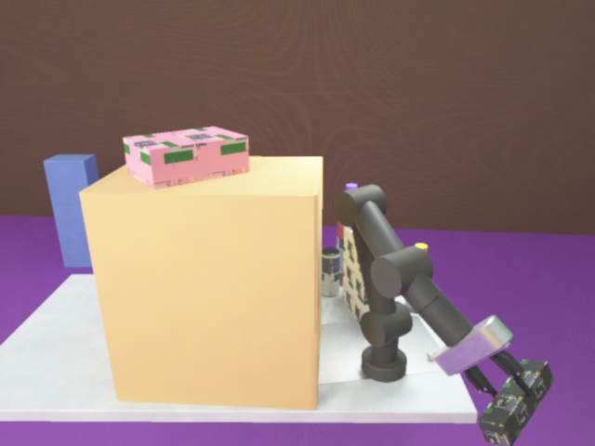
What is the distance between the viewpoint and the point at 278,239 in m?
0.819

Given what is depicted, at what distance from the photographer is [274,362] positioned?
0.910m

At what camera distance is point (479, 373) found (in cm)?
82.1

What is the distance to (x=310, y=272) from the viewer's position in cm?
83.7

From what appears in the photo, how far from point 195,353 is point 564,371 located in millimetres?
1915

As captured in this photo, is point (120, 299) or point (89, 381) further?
point (89, 381)

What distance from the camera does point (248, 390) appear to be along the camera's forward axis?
938 mm

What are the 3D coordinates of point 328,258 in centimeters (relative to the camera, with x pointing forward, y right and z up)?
(131.2, 8.5, -9.7)

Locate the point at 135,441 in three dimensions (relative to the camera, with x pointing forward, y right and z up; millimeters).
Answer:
(1810, -609, -822)

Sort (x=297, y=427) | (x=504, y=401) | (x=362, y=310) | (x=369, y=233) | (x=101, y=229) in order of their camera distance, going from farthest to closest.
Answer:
(x=297, y=427), (x=362, y=310), (x=369, y=233), (x=101, y=229), (x=504, y=401)

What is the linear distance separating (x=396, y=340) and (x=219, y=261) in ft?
1.378

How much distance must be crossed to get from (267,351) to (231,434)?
111.1 cm

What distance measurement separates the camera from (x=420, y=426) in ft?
6.110

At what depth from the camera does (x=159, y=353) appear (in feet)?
3.027

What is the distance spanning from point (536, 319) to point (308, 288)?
216.2cm

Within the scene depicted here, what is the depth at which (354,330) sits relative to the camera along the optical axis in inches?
47.24

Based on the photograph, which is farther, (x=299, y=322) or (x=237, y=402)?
(x=237, y=402)
